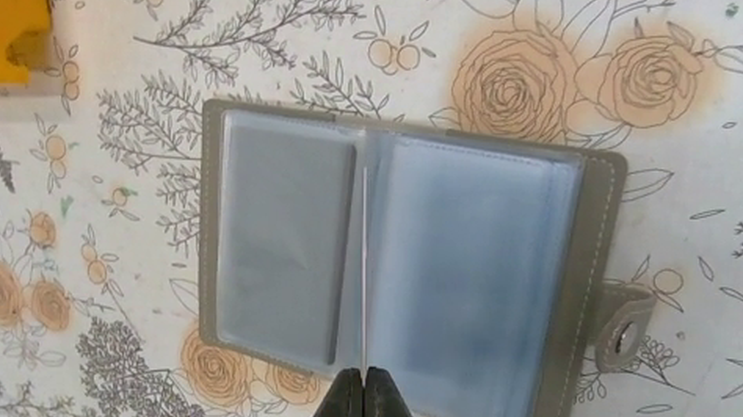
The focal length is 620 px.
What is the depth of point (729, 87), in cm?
17.4
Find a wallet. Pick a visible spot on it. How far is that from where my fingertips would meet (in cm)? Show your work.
Where the fingertips would meet: at (364, 384), depth ≈ 14.9 cm
Wallet: at (438, 257), depth ≈ 20.8 cm
Ahead = object depth - fingertip depth = 20.8 - 14.9 = 5.9 cm
Right of the fingertips ≈ 2.4 cm
Down from the fingertips ≈ -3.5 cm
Total distance = √(ahead² + right² + down²) = √(5.9² + 2.4² + (-3.5)²) = 7.3 cm
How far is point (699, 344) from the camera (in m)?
0.20
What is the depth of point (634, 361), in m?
0.20
